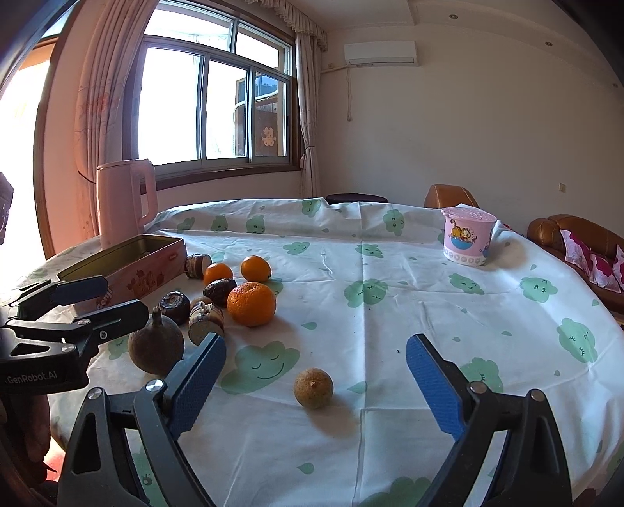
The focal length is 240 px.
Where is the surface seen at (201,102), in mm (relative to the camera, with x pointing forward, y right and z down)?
(1223, -788, -1149)

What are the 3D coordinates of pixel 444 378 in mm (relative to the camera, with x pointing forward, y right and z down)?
(72, 48, 41)

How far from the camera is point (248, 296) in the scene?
20.4 cm

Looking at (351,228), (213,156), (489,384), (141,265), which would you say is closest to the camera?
(489,384)

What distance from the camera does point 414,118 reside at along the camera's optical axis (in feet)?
6.361

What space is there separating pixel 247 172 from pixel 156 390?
6.324 ft

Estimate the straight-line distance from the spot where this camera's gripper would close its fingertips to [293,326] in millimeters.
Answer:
91

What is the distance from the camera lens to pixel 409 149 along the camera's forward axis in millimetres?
2103

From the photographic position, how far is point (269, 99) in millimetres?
1871

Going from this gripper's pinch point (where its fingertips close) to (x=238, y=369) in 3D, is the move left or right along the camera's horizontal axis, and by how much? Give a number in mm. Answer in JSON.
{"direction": "left", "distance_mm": 59}

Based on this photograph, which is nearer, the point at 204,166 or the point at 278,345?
the point at 278,345

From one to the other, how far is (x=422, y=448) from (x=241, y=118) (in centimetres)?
218.0

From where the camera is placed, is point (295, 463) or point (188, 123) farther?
point (188, 123)

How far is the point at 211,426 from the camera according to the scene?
0.116 m

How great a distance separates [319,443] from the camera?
111 millimetres

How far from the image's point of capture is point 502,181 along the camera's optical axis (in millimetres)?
1751

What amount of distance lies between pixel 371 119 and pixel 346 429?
2.690 m

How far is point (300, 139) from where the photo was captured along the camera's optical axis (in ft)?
7.330

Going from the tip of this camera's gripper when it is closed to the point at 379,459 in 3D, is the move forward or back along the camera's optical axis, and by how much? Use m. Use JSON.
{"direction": "back", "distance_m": 0.033}

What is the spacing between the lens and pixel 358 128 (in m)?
2.234

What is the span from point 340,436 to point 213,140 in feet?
6.170

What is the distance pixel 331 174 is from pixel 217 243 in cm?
236.3

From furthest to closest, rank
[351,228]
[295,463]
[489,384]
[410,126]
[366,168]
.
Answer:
[366,168]
[410,126]
[351,228]
[489,384]
[295,463]

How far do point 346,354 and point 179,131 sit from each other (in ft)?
5.517

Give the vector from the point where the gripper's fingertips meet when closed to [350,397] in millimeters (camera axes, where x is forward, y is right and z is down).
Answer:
(12, 23, 49)

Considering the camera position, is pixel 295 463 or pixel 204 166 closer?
pixel 295 463

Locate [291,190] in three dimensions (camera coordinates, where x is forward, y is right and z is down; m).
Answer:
(2.324, -0.231, -0.785)
